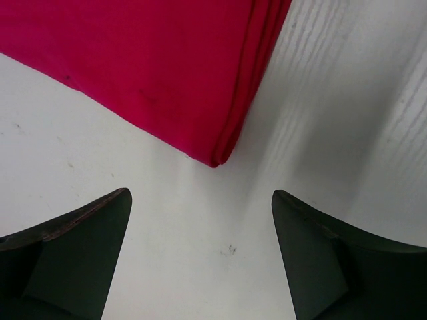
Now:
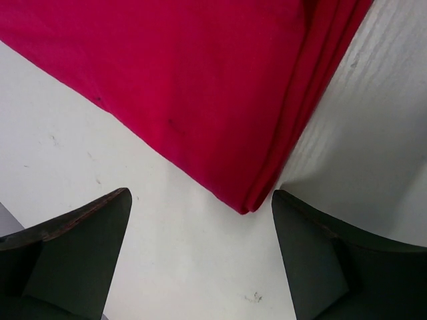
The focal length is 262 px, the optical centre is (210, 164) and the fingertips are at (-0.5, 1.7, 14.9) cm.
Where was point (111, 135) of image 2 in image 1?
[81, 114]
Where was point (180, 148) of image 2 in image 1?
[152, 115]
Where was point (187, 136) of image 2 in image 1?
[158, 103]
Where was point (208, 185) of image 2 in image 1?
[180, 146]
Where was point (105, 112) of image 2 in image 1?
[74, 90]
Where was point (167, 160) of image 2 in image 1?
[140, 129]
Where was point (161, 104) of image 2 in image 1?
[130, 76]
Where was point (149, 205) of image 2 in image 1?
[125, 181]
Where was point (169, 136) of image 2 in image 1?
[140, 106]
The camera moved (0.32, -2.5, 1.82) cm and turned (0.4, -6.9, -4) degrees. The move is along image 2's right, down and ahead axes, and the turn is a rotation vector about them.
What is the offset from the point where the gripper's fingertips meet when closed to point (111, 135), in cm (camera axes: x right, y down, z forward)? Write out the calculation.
Match in image 1: (81, 114)
Lens distortion: small
Without the rotation = (81, 114) rotated by (-0.4, 6.9, 4) degrees = (122, 111)
Parallax in y = 111 - 135 = -24 px
Pixels from centre = 111 - 164 = -53 px
Depth = (focal length * move down - pixels from centre * move ahead) / parallax = (262 * (-2.5) - (-53) * 1.82) / (-24) = (-655 - (-96.46)) / (-24) = -558.54 / (-24) = 23.3 cm
Right of the camera = (x - centre x) * depth / focal length = (111 - 210) * 23.3 / 262 = -8.8 cm
Down from the camera = (y - centre y) * depth / focal length = (135 - 164) * 23.3 / 262 = -2.6 cm
From the fingertips = (right, down, depth) - fingertips = (-8.8, -2.6, 23.3) - (-0.5, 1.7, 14.9) = (-8.3, -4.3, 8.4) cm
If I closed now, would that point be between the fingertips? no
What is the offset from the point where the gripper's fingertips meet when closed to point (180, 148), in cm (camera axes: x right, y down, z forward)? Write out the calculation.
Match in image 1: (152, 115)
Lens distortion: small
Without the rotation = (152, 115) rotated by (-0.4, 6.9, 4) degrees = (188, 115)
Parallax in y = 115 - 148 = -33 px
Pixels from centre = 115 - 164 = -49 px
Depth = (focal length * move down - pixels from centre * move ahead) / parallax = (262 * (-2.5) - (-49) * 1.82) / (-33) = (-655 - (-89.18)) / (-33) = -565.82 / (-33) = 17.1 cm
Right of the camera = (x - centre x) * depth / focal length = (180 - 210) * 17.1 / 262 = -2.0 cm
Down from the camera = (y - centre y) * depth / focal length = (148 - 164) * 17.1 / 262 = -1.0 cm
From the fingertips = (right, down, depth) - fingertips = (-2.0, -1.0, 17.1) - (-0.5, 1.7, 14.9) = (-1.5, -2.7, 2.2) cm
If I closed now, would that point be between the fingertips? no
